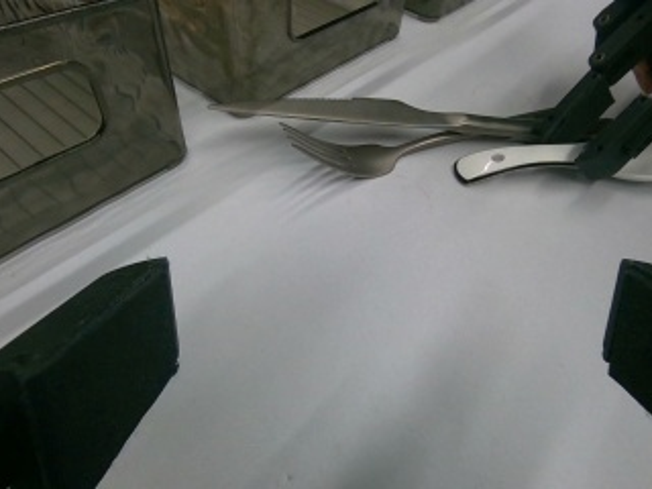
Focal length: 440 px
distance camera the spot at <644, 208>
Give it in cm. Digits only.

21.4

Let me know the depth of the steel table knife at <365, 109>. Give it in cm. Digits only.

22.1

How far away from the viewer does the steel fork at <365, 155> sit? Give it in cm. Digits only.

22.0

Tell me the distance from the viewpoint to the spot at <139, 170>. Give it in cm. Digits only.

19.8

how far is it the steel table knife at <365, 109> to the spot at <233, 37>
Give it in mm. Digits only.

70

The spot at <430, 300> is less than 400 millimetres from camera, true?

Yes

